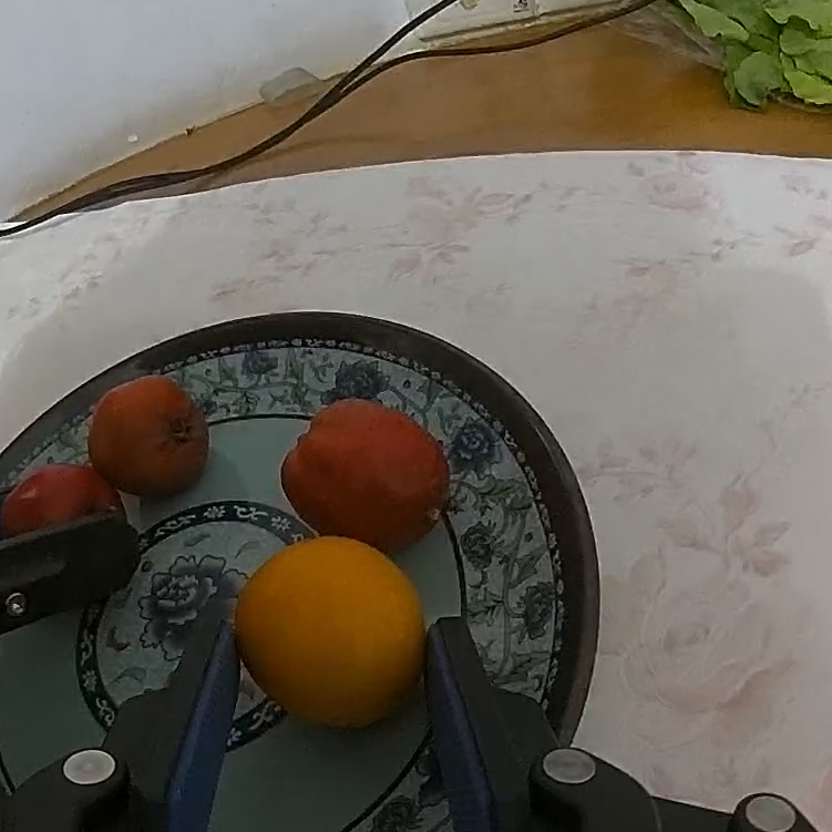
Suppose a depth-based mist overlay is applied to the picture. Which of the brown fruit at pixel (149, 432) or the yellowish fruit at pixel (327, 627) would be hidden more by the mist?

the brown fruit

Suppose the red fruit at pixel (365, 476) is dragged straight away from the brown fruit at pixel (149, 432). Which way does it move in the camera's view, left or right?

right

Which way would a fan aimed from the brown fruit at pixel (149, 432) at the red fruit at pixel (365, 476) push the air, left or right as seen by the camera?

right

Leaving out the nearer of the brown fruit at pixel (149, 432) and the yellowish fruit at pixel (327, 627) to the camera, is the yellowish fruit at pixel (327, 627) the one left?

no

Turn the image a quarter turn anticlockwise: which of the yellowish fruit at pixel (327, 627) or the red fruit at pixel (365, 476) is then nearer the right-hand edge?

the yellowish fruit

